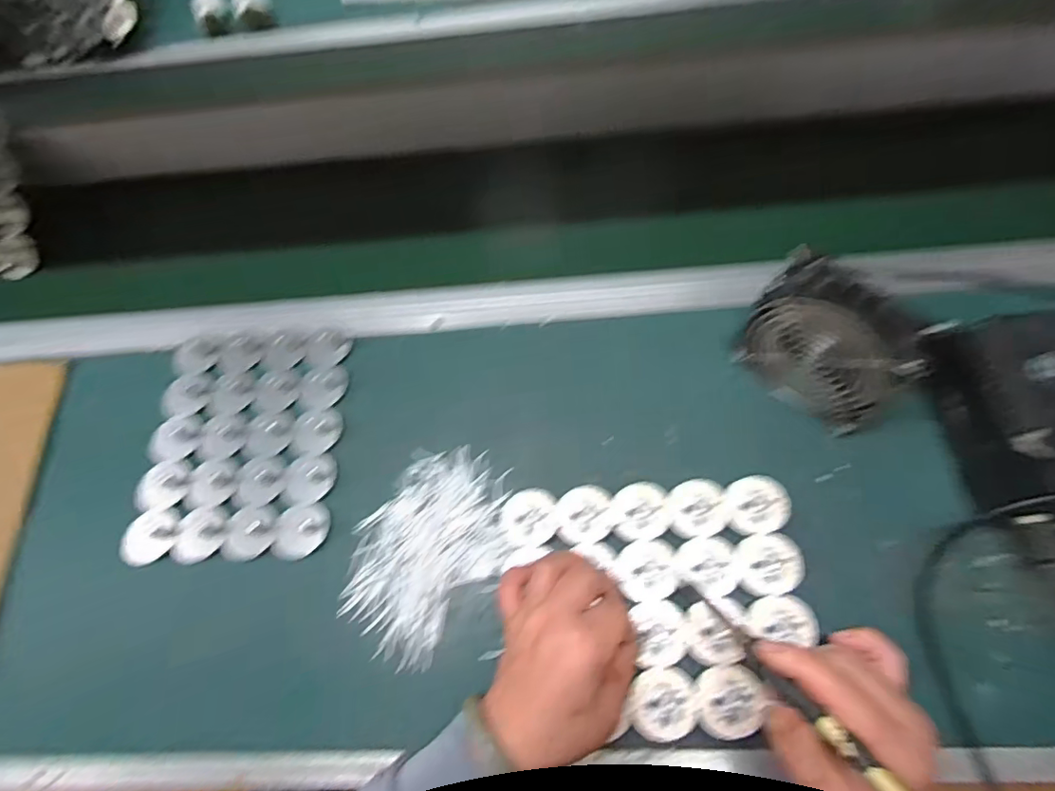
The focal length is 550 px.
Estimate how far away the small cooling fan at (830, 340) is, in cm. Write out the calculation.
Endpoints: (772, 279), (921, 378)
Real size ≈ 14.2 cm
Size in pixels = √((921 − 772)² + (378 − 279)²) = 179 px
Depth = focal length × real size / size in pixels = 550 × 14.2 / 179 = 43.6 cm
